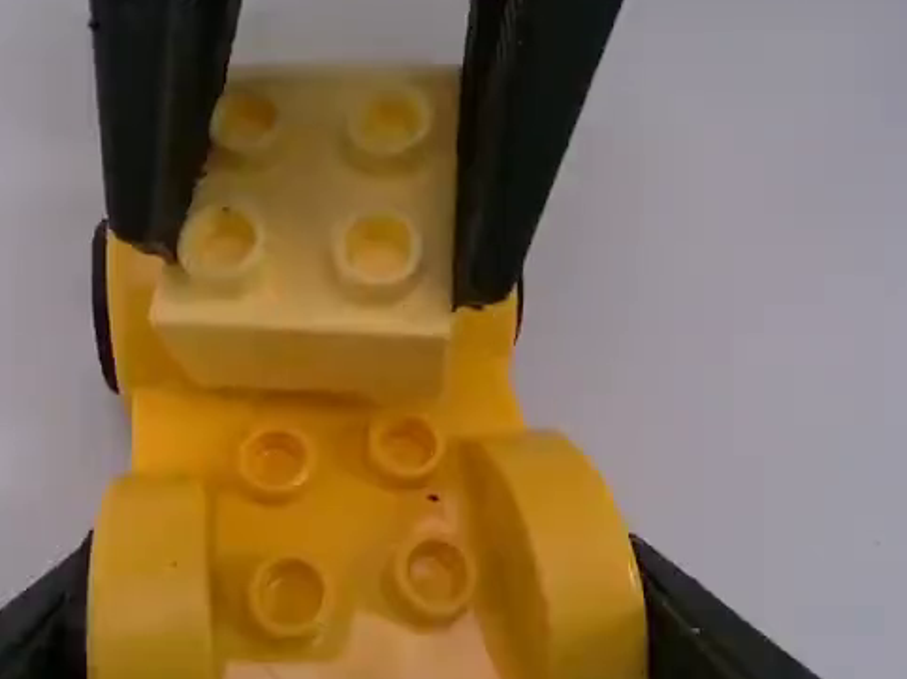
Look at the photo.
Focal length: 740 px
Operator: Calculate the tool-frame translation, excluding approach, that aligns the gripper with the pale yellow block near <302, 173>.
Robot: left 0.7 cm, up 5.0 cm
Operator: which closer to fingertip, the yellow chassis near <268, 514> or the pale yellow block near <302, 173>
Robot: yellow chassis
